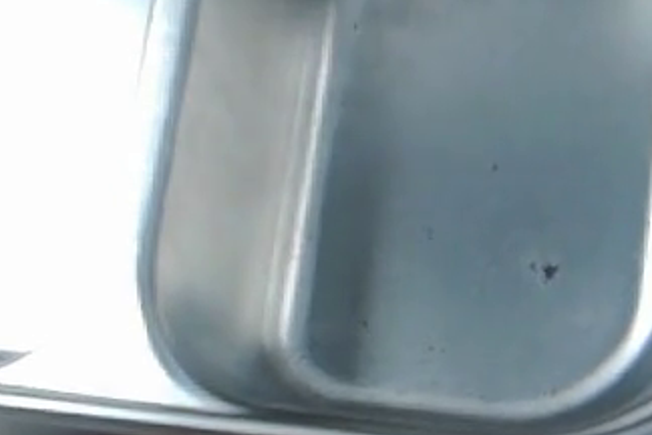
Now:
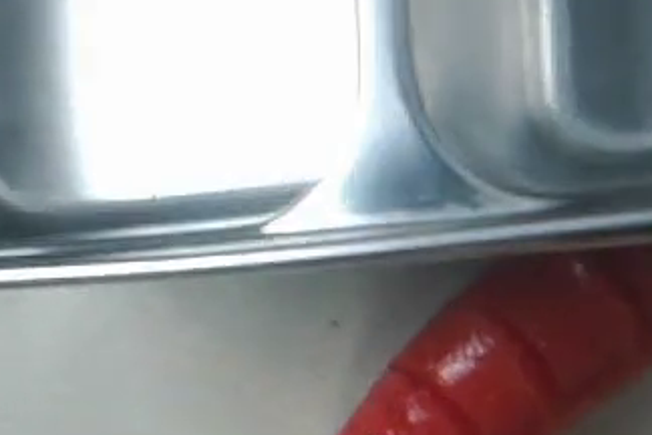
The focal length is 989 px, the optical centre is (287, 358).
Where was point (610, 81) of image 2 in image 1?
[337, 335]
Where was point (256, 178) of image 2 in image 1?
[4, 341]
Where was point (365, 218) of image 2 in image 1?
[74, 381]
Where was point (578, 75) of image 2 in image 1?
[312, 323]
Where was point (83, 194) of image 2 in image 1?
out of view
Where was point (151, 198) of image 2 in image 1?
out of view
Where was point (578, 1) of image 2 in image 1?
[324, 262]
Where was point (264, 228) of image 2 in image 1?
out of view
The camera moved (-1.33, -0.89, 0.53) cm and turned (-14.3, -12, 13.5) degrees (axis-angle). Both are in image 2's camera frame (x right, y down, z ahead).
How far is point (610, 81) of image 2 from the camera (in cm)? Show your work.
Match in image 1: (337, 335)
Lens distortion: small
Without the rotation = (337, 335) rotated by (14.3, 12, -13.5) degrees = (518, 40)
Shift in x = 518 − 610 = -92 px
Pixels from centre = 518 − 287 = 231 px
Depth = (focal length × move right − pixels from centre × move ahead) ÷ shift = (989 × (-1.33) − 231 × 0.53) ÷ (-92) = (-1315.37 − 122.43) ÷ (-92) = -1437.8 ÷ (-92) = 15.6 cm
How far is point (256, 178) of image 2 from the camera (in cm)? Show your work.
Match in image 1: (4, 341)
Lens distortion: small
Without the rotation = (4, 341) rotated by (14.3, 12, -13.5) degrees = (187, 138)
Shift in x = 187 − 256 = -69 px
Pixels from centre = 187 − 287 = -100 px
Depth = (focal length × move right − pixels from centre × move ahead) ÷ shift = (989 × (-1.33) − (-100) × 0.53) ÷ (-69) = (-1315.37 − (-53)) ÷ (-69) = -1262.37 ÷ (-69) = 18.3 cm
